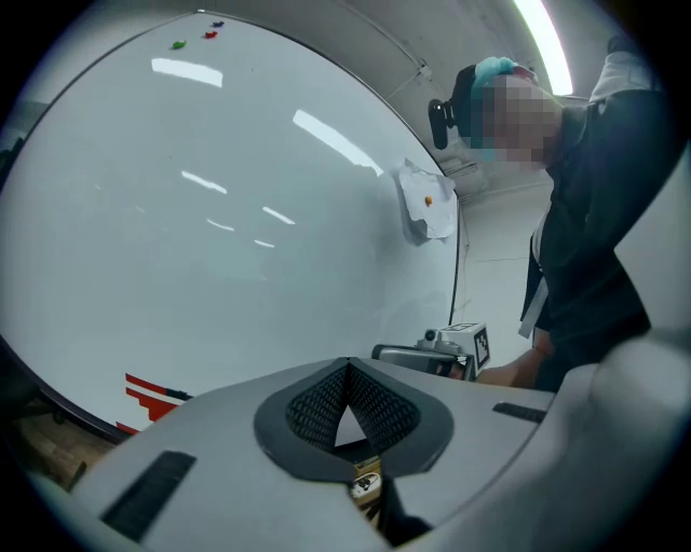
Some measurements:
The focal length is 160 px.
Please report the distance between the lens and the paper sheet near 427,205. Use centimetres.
The paper sheet near 427,205 sits about 41.1cm away.
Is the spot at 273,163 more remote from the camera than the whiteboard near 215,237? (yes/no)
Yes.
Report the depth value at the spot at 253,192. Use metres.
That's 0.180m.
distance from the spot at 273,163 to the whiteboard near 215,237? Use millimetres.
About 131mm.
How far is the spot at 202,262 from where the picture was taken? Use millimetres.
Approximately 149mm.
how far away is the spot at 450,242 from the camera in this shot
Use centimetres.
The spot at 450,242 sits about 49.2cm away.
